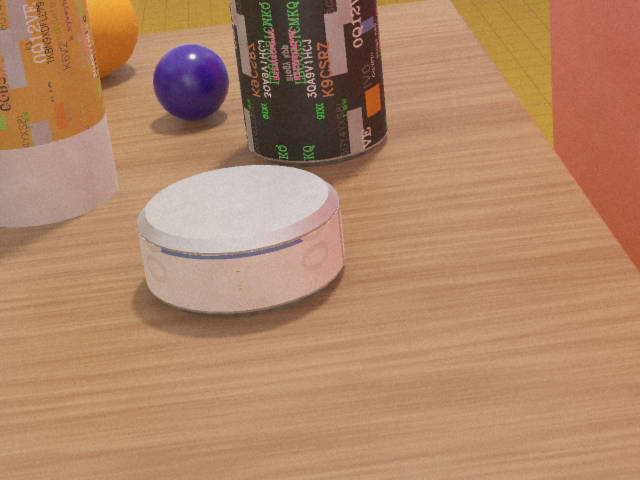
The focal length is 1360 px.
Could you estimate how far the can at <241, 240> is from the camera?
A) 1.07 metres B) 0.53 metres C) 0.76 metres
B

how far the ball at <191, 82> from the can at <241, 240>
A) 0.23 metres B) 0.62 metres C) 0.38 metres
A

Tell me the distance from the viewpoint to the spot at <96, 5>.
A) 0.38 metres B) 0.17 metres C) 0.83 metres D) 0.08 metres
C

